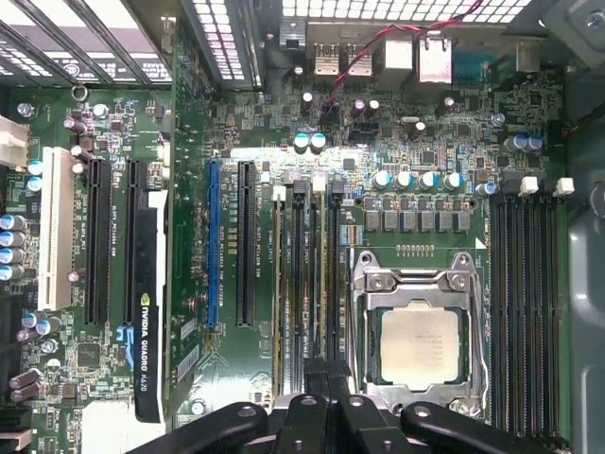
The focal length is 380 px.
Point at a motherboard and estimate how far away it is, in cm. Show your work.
Pixel: (379, 231)
Edge pixels: (23, 244), (565, 228)
Span in the image = √((565 − 23)² + (244 − 228)²) = 542 px
Actual span ≈ 30.9 cm
Depth = focal length × actual span / span in the image = 380 × 30.9 / 542 = 21.7 cm
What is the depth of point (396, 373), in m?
0.20
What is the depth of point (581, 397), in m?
0.21
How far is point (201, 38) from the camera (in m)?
0.16
